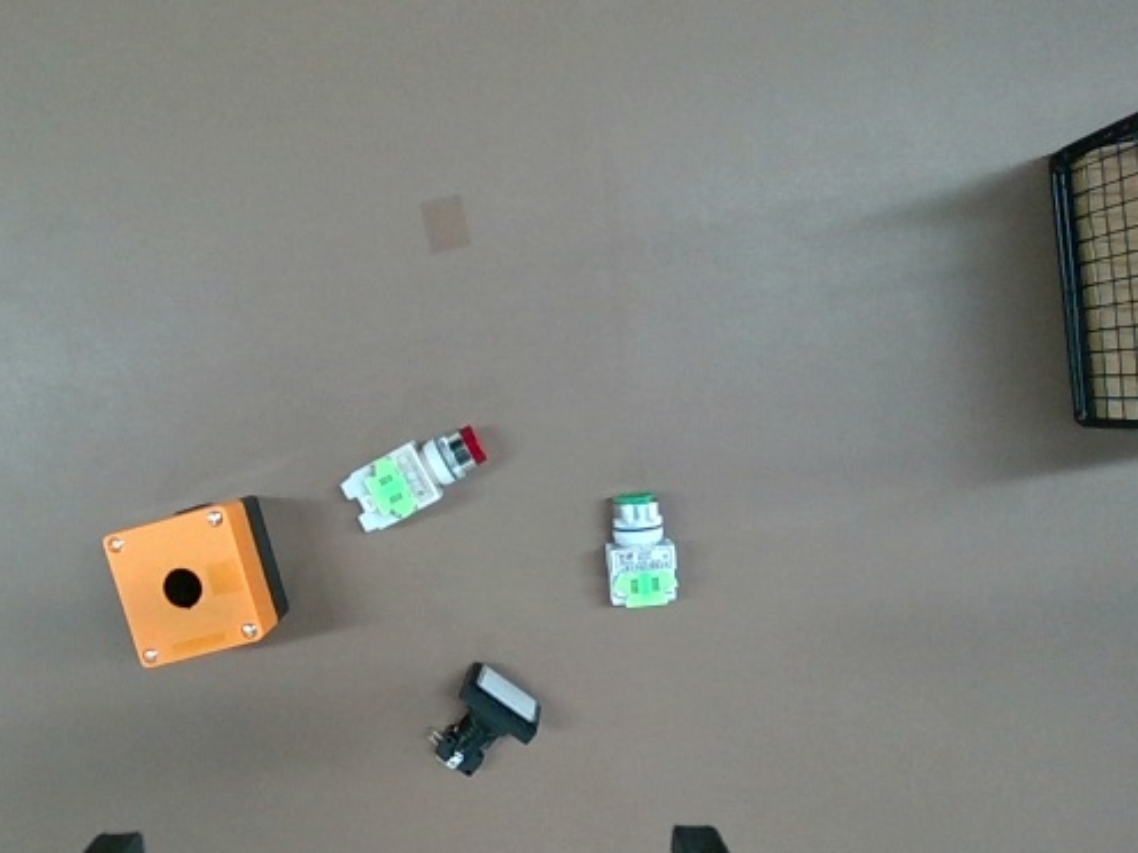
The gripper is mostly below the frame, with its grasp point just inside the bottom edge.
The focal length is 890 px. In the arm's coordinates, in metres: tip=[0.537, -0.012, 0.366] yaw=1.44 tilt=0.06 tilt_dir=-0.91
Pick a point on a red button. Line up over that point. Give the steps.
Red button: at (414, 478)
Going straight down, the gripper lands at: (482, 534)
Gap right in the image ~ -0.038 m
Gap up in the image ~ 0.037 m
Image right, in the arm's axes = (cos(yaw), sin(yaw)) = (cos(1.44), sin(1.44)) = (0.130, 0.991)
Image up, in the arm's axes = (-sin(yaw), cos(yaw)) = (-0.991, 0.130)
Move = gap right * image right + gap up * image up = -0.038 * (0.130, 0.991) + 0.037 * (-0.991, 0.130) = (-0.042, -0.033) m
New position = tip + move = (0.537, -0.012) + (-0.042, -0.033) = (0.495, -0.045) m
Length of the move = sqrt((-0.042)**2 + (-0.033)**2) = 0.053 m
Lined up before moving (within 0.02 m)? 0.053 >= 0.02, so no
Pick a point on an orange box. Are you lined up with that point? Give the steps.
Orange box: at (193, 585)
Going straight down, the gripper lands at: (482, 534)
Gap right in the image ~ -0.162 m
Gap up in the image ~ -0.020 m
Image right, in the arm's axes = (cos(yaw), sin(yaw)) = (cos(1.44), sin(1.44)) = (0.130, 0.991)
Image up, in the arm's axes = (-sin(yaw), cos(yaw)) = (-0.991, 0.130)
Move = gap right * image right + gap up * image up = -0.162 * (0.130, 0.991) + (-0.020) * (-0.991, 0.130) = (-0.001, -0.163) m
New position = tip + move = (0.537, -0.012) + (-0.001, -0.163) = (0.536, -0.175) m
Length of the move = sqrt((-0.001)**2 + (-0.163)**2) = 0.163 m
Lined up (within 0.02 m)? 0.163 >= 0.02, so no
